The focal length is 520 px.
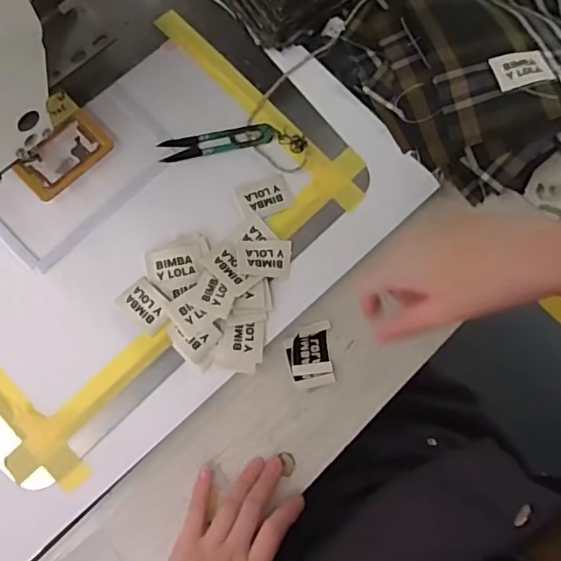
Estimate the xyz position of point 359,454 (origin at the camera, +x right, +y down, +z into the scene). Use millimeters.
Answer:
(75, 168, 514)

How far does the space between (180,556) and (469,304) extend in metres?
0.286

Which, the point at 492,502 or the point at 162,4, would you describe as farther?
the point at 162,4

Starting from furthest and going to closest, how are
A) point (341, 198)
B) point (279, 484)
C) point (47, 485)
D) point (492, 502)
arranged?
point (341, 198) → point (279, 484) → point (47, 485) → point (492, 502)

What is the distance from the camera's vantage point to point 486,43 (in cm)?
50.6

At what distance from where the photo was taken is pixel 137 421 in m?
0.419

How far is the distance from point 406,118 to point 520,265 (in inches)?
9.48

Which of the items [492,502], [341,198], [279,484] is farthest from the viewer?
[341,198]

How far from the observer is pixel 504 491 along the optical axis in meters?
0.275

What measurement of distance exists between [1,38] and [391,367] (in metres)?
0.379

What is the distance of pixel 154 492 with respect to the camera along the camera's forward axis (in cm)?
42.1

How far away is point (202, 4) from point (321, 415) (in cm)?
41.0

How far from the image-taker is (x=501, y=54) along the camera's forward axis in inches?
19.74

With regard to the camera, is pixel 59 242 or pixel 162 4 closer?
pixel 59 242

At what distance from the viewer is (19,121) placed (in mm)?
347

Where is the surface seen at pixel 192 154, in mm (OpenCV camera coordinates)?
(-81, -115, 474)

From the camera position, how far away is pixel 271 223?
0.470 meters

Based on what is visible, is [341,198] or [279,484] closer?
[279,484]

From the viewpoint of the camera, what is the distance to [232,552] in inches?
15.48

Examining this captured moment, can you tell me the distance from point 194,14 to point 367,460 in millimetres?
466

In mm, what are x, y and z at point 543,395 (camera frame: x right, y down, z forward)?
(235, 104, 499)

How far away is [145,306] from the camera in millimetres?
428

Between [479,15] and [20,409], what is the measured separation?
1.784 feet
